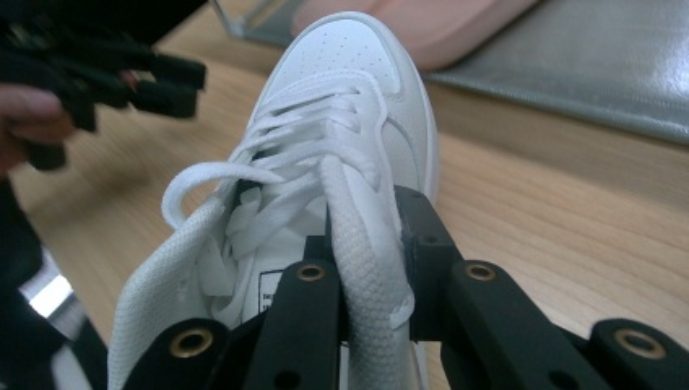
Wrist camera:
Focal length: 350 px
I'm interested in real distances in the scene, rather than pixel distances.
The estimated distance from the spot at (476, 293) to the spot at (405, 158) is 8.5 cm.
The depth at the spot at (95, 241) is 29.8 cm.
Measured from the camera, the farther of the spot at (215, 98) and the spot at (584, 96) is the spot at (215, 98).
